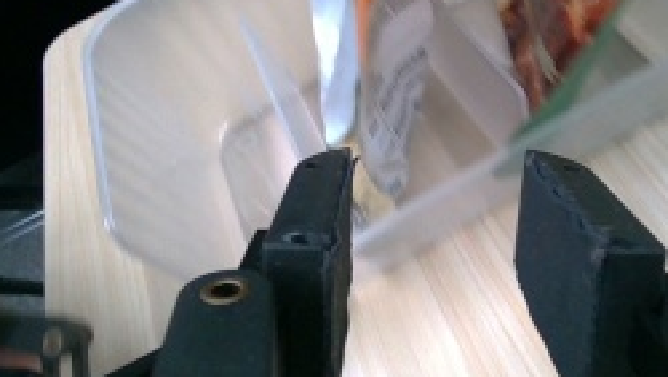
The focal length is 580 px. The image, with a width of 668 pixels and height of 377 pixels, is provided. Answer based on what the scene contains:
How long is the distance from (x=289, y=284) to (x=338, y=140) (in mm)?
172

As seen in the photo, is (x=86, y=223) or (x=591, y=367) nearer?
(x=591, y=367)

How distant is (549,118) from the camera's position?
7.77 inches

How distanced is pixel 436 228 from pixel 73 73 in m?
0.30

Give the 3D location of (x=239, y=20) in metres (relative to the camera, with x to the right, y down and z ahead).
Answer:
(-0.046, -0.083, 0.285)

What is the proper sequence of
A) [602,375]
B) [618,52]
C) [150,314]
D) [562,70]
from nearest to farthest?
1. [602,375]
2. [562,70]
3. [618,52]
4. [150,314]

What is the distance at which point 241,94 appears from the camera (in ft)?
1.04

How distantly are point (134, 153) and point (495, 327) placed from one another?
16.2 cm

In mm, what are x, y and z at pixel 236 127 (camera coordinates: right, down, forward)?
(-53, -35, 327)

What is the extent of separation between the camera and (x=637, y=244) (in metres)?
0.07

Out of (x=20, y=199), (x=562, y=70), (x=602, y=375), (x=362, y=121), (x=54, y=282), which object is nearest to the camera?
(x=602, y=375)

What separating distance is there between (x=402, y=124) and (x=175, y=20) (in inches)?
4.80

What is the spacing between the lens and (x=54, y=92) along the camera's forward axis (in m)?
0.41

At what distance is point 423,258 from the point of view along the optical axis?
255 millimetres

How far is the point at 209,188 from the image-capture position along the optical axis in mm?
306

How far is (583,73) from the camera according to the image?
0.18 meters

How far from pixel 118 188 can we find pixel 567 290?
179 mm

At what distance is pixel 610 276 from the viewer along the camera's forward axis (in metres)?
0.07

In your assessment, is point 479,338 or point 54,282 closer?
point 479,338

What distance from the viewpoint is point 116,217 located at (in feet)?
0.67

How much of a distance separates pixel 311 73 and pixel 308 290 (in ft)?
0.85

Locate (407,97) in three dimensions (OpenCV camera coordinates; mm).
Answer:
(30, -37, 232)

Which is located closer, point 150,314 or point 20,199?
point 150,314
